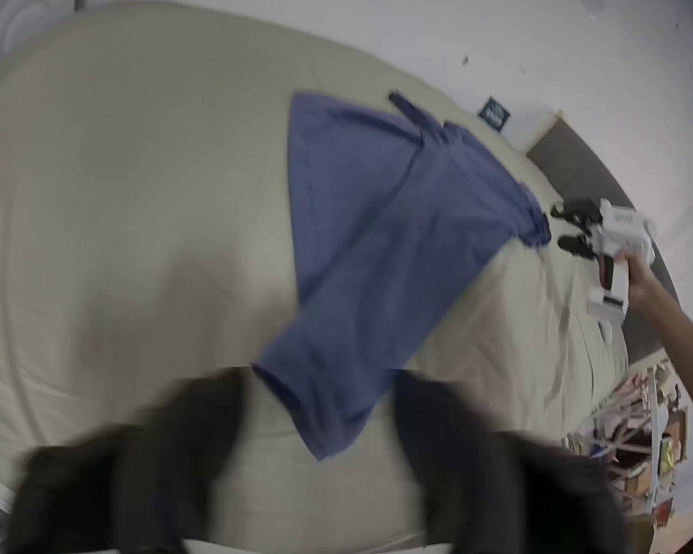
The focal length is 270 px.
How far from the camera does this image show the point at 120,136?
0.16 metres

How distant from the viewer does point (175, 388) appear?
0.387 feet

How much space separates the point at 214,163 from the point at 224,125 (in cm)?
6.1

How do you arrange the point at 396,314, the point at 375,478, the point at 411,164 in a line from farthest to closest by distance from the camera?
the point at 411,164
the point at 396,314
the point at 375,478

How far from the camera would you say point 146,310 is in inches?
4.96

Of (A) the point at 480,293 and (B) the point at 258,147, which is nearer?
(B) the point at 258,147

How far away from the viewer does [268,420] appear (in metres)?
0.14

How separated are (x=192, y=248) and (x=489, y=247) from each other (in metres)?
0.34

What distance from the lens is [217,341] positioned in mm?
140

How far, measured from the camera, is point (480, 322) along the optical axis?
25.6cm

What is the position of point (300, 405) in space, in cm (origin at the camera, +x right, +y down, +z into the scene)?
(-2.5, 7.5, 14.2)

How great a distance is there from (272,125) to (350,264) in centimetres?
17.8

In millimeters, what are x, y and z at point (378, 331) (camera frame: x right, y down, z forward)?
(23, 40, 191)

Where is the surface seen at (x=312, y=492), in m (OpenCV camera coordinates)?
(-0.017, 0.131, 0.126)

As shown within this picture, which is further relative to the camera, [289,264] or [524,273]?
[524,273]

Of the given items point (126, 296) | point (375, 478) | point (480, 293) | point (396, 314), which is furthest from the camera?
point (480, 293)

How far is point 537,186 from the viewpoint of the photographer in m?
0.74

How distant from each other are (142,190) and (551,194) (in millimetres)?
1211

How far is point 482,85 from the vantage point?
881 mm

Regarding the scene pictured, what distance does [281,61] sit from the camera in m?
0.35

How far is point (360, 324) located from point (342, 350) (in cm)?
2.6

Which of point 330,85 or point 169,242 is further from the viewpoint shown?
point 330,85

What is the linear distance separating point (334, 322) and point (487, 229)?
27.7cm
